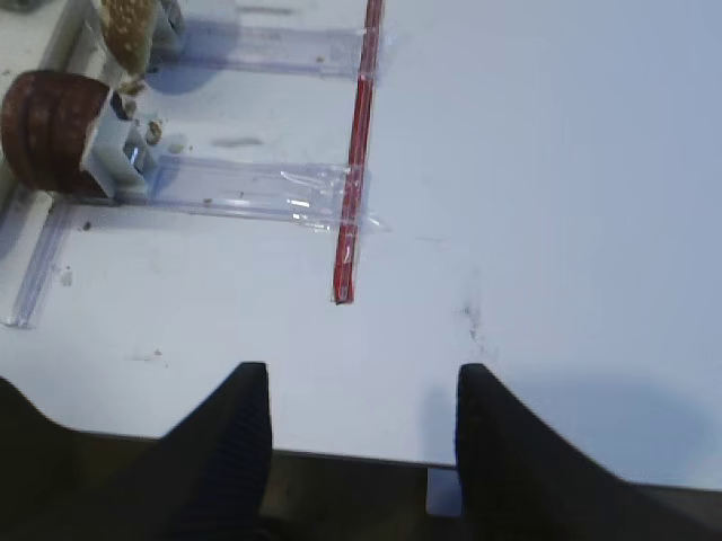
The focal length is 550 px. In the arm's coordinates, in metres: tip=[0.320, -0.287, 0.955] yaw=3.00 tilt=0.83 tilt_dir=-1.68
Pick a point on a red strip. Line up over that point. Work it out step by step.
Red strip: pixel (369, 56)
Going straight down, the gripper lands at: (370, 470)
Error right in the picture ≈ -0.001 m
Error up in the picture ≈ 0.260 m
Picture right, in the arm's axes = (cos(yaw), sin(yaw)) = (cos(3.00), sin(3.00)) = (-0.990, 0.141)
Picture up, in the arm's axes = (-sin(yaw), cos(yaw)) = (-0.141, -0.990)
Move = error right × picture right + error up × picture up = -0.001 × (-0.990, 0.141) + 0.260 × (-0.141, -0.990) = (-0.036, -0.258) m
New position = tip + move = (0.320, -0.287) + (-0.036, -0.258) = (0.284, -0.545) m
Distance to move = √((-0.036)² + (-0.258)²) = 0.260 m
Lined up before moving (within 0.02 m)? 0.260 ≥ 0.02, so no
